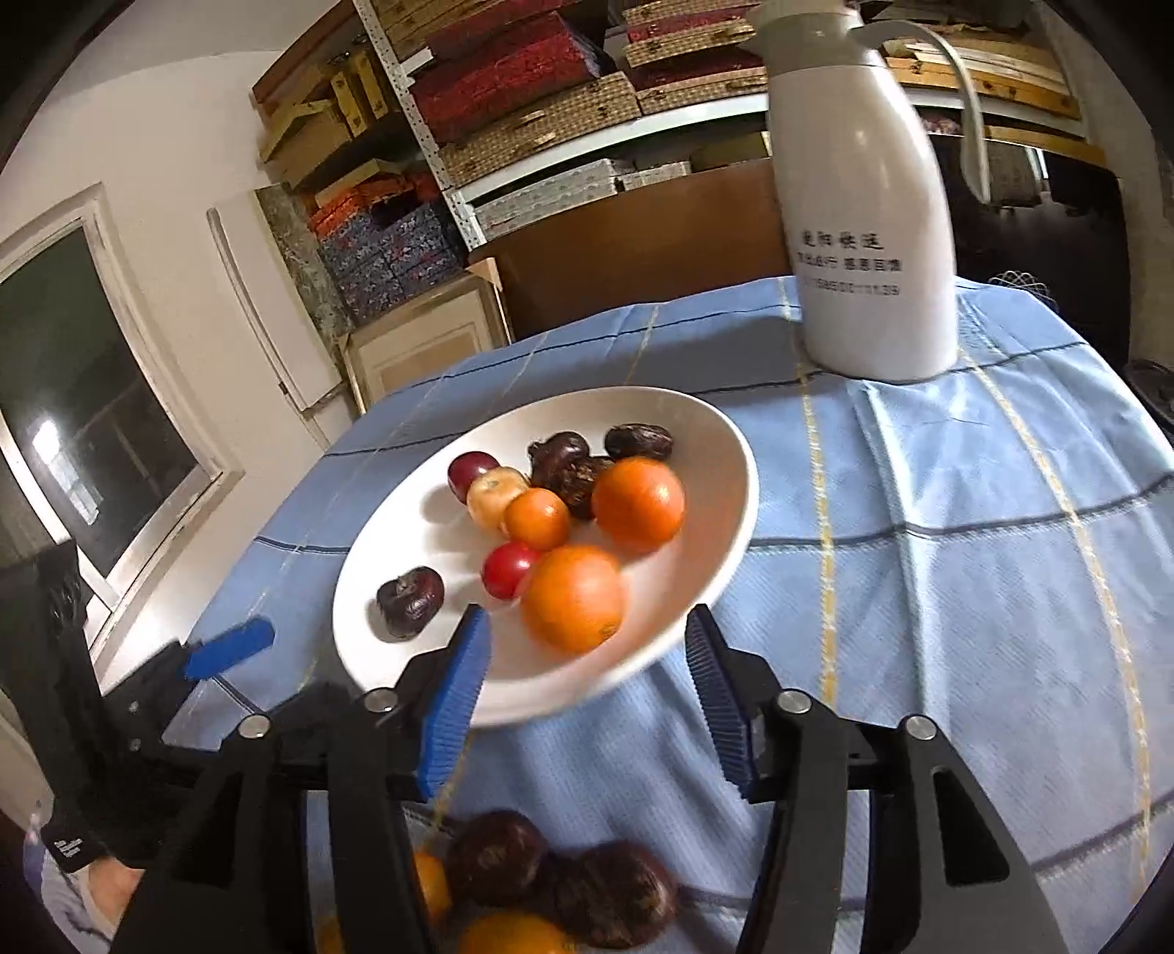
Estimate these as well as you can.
how wide the larger-looking orange fruit seen at (572, 597) is (millimetres)? about 42 mm
As seen in the photo, which lies farther from the camera: the white plate or the white jug? the white plate
